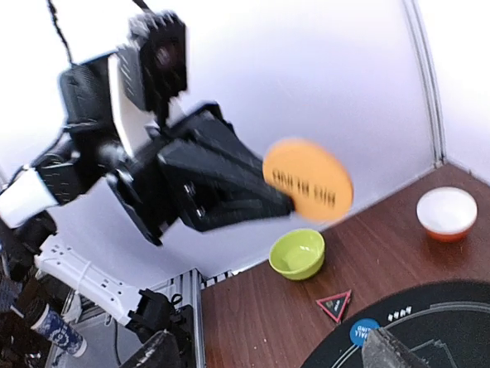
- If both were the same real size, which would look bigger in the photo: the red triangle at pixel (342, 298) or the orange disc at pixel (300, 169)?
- The orange disc.
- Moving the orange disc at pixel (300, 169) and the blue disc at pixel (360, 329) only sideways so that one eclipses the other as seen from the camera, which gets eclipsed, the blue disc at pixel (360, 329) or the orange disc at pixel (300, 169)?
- The blue disc.
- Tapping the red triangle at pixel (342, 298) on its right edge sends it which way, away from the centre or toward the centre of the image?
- Toward the centre.
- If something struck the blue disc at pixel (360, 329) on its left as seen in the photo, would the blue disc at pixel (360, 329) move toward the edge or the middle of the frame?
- The edge.
